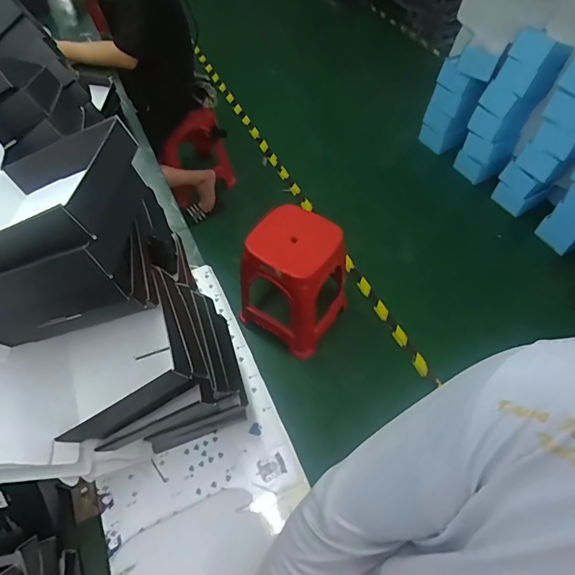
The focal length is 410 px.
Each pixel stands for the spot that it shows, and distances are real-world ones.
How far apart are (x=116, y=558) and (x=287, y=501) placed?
0.263 m

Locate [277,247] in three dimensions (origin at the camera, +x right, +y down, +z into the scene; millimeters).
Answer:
(-34, -130, 1320)

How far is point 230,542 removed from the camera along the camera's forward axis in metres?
0.623

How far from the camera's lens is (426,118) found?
80.87 inches

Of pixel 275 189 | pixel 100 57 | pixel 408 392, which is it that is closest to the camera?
pixel 100 57

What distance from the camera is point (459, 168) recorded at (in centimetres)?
193.5

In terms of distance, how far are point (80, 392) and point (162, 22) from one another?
1446 millimetres

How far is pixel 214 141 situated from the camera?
191.4 centimetres

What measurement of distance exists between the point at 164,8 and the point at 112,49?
0.279 meters

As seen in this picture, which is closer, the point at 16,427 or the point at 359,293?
the point at 16,427

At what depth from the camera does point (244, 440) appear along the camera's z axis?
69.9cm

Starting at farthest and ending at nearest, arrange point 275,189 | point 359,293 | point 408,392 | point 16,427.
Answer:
point 275,189 → point 359,293 → point 408,392 → point 16,427

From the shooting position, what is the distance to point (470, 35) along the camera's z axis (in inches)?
66.90

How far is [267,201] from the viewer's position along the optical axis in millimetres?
2120

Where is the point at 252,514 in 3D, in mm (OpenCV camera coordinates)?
(-55, 354, 644)

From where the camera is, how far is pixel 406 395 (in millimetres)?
1537

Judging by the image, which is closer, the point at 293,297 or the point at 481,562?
the point at 481,562

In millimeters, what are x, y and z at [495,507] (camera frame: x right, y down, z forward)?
(107, 113, 209)

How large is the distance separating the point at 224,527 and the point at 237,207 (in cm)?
163.0

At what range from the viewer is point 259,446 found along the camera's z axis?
0.694 meters

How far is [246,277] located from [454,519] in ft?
4.344

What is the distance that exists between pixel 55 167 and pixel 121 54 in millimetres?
1075

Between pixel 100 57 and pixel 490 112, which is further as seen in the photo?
pixel 490 112
